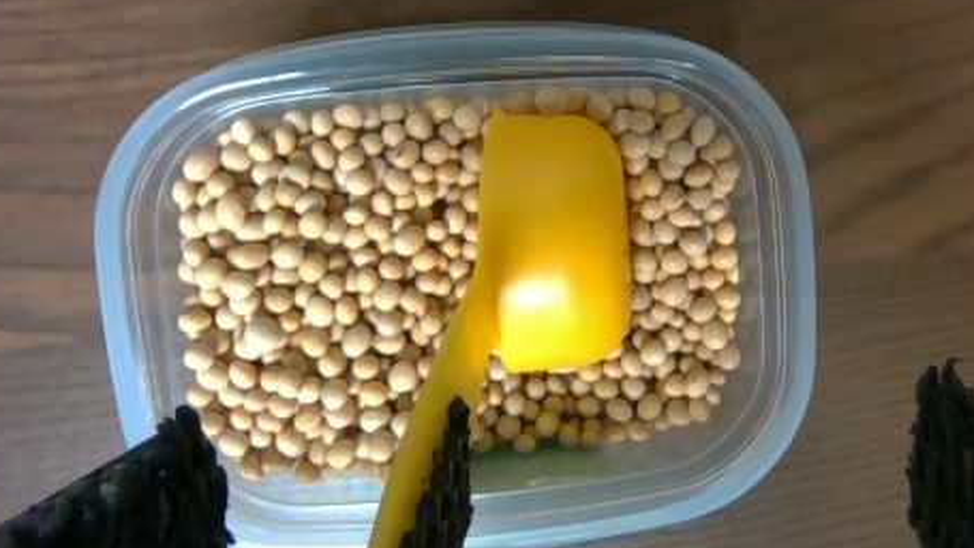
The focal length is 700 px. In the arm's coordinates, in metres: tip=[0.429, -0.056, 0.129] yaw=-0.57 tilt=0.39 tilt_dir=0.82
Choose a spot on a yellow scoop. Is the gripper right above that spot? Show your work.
Yellow scoop: at (544, 302)
Spot straight below the gripper: (526, 359)
Offset right in the picture ≈ 0.004 m
Offset up in the picture ≈ 0.013 m
Picture right, in the arm's axes = (cos(yaw), sin(yaw)) = (cos(-0.57), sin(-0.57)) = (0.842, -0.540)
Picture up, in the arm's axes = (-sin(yaw), cos(yaw)) = (0.540, 0.842)
Move = offset right · picture right + offset up · picture up = 0.004 · (0.842, -0.540) + 0.013 · (0.540, 0.842) = (0.010, 0.009) m
Goal = tip + move = (0.429, -0.056) + (0.010, 0.009) = (0.439, -0.047) m
Distance to move = √(0.010² + 0.009²) = 0.013 m
Lined up (within 0.02 m)? 0.013 < 0.02, so yes
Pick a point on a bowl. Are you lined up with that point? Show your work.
Bowl: at (559, 497)
Spot straight below the gripper: (526, 359)
Offset right in the picture ≈ 0.008 m
Offset up in the picture ≈ -0.036 m
Picture right, in the arm's axes = (cos(yaw), sin(yaw)) = (cos(-0.57), sin(-0.57)) = (0.842, -0.540)
Picture up, in the arm's axes = (-sin(yaw), cos(yaw)) = (0.540, 0.842)
Move = offset right · picture right + offset up · picture up = 0.008 · (0.842, -0.540) + (-0.036) · (0.540, 0.842) = (-0.013, -0.035) m
Goal = tip + move = (0.429, -0.056) + (-0.013, -0.035) = (0.416, -0.091) m
Distance to move = √((-0.013)² + (-0.035)²) = 0.037 m
Lined up (within 0.02 m)? 0.037 ≥ 0.02, so no
